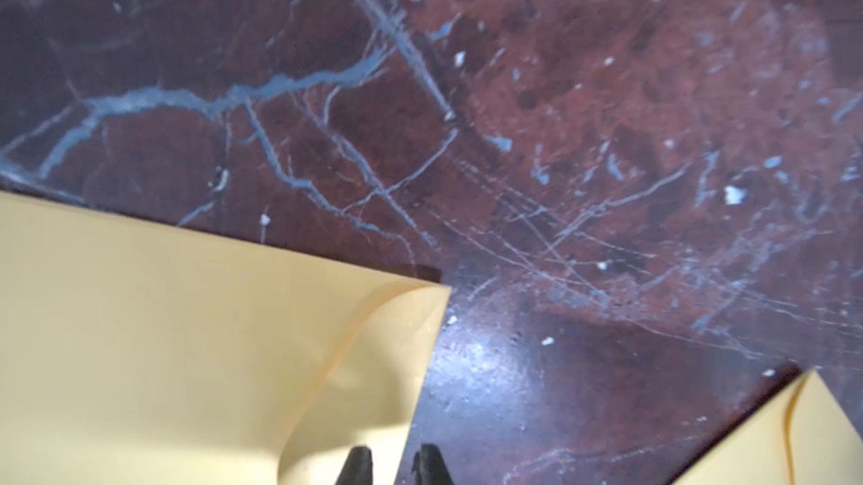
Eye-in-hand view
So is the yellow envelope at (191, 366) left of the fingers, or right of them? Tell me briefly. To bring the tool in line with the yellow envelope at (191, 366), nudge it left.
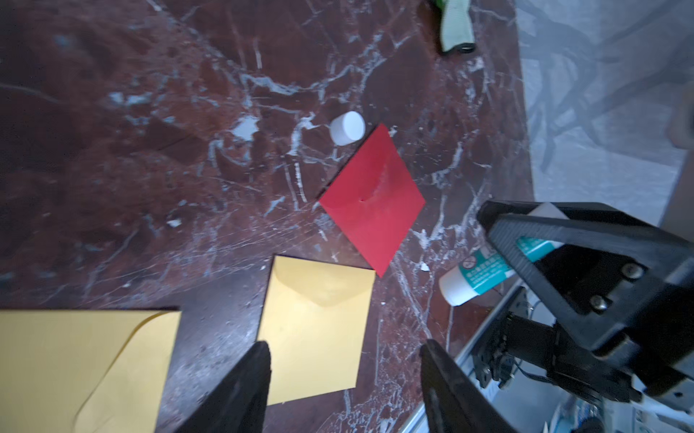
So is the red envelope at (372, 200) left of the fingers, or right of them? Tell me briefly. To bring the tool in line with the red envelope at (372, 200), nudge it right.
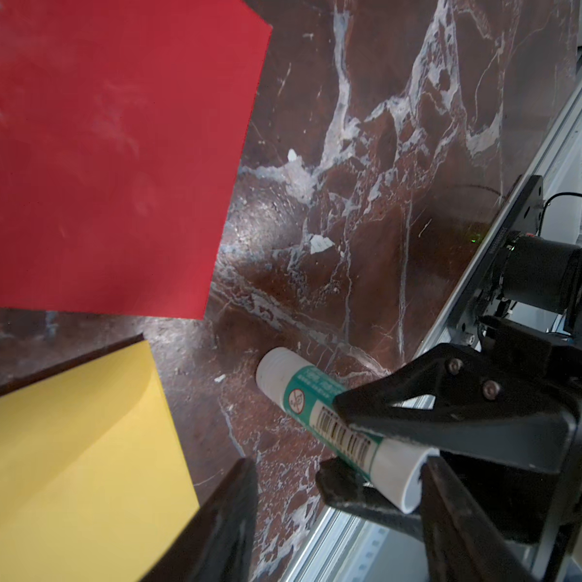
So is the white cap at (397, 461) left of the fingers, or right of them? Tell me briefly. To bring the tool in line with the white cap at (397, 461), nudge it right.
